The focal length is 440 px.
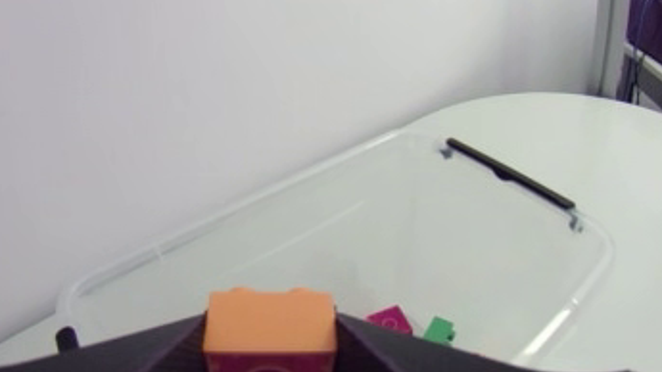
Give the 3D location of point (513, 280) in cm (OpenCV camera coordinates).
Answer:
(13.2, 6.5, 28.8)

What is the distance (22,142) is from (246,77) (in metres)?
0.266

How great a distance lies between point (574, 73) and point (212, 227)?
1.407 meters

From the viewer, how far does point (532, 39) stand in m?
0.962

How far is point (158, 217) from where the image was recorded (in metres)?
0.485

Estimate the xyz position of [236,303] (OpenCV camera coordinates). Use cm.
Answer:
(-2.2, 2.9, 10.1)

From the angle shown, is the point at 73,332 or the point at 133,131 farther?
the point at 133,131

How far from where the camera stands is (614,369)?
1.052 feet

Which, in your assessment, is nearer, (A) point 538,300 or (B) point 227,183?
(A) point 538,300

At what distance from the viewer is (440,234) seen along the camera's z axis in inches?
13.33

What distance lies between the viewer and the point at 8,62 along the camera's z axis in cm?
30.6

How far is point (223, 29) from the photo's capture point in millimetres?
455

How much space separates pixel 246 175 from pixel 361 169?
27.3 centimetres

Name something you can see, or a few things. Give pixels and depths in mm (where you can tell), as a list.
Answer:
- orange brick [271, 348]: 94 mm
- clear container [488, 261]

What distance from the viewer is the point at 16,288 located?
0.382 m

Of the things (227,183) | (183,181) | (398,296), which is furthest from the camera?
(227,183)

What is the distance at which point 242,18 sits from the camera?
0.466 meters

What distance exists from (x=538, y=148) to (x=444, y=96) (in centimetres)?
21.9
